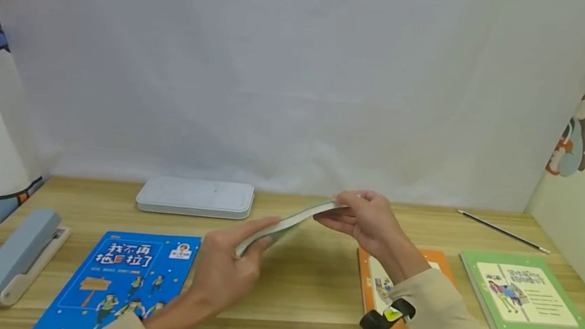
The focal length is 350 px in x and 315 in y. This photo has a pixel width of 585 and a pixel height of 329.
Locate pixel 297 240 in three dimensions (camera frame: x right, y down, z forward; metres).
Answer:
(0.010, 0.151, 0.632)

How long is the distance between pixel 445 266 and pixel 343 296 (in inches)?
7.63

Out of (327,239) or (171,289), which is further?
(327,239)

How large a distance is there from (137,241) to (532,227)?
754 mm

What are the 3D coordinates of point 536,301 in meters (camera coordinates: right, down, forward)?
(0.387, 0.241, 0.527)

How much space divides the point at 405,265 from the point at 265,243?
0.167 meters

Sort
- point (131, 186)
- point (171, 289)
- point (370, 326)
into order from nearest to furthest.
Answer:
point (370, 326) < point (171, 289) < point (131, 186)

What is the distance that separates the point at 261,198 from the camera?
718mm

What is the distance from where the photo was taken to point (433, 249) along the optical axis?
622 millimetres

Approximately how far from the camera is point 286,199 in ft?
2.392

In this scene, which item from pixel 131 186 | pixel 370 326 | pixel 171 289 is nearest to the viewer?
pixel 370 326

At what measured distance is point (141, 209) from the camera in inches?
26.19

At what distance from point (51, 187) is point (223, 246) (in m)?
0.502

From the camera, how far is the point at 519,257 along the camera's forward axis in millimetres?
612

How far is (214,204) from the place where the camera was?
0.657 m

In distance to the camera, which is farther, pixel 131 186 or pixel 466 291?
pixel 131 186

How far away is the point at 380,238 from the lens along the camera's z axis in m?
0.430

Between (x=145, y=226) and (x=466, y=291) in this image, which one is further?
(x=145, y=226)

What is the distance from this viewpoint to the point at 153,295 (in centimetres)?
50.7

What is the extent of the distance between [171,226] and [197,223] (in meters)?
0.041

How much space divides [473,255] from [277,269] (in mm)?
350

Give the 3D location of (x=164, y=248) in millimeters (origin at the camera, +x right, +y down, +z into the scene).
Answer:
(-203, 149, 579)

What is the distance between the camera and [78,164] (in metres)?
0.721
